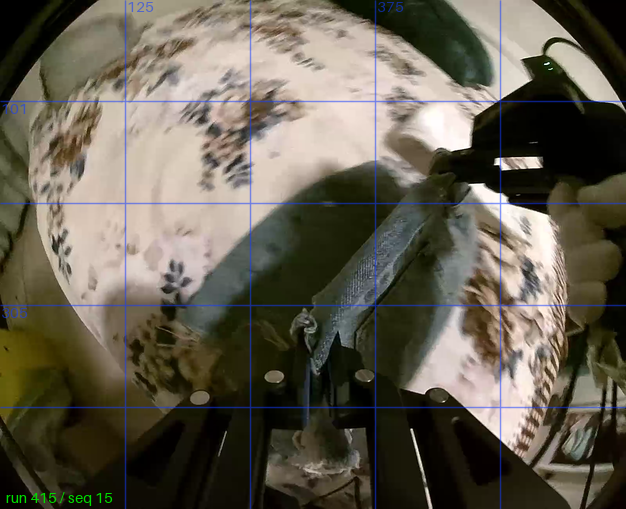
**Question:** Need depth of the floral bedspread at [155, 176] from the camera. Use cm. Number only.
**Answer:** 25.6

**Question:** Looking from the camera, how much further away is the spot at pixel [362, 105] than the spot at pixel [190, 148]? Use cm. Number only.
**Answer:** 9.8

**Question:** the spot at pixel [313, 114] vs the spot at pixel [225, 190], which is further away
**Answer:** spot at pixel [313, 114]

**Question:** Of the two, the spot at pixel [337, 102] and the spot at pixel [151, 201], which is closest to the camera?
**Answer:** spot at pixel [151, 201]

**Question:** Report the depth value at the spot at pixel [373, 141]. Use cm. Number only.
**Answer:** 34.2

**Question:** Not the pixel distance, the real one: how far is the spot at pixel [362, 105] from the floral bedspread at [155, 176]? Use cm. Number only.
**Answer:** 37.2

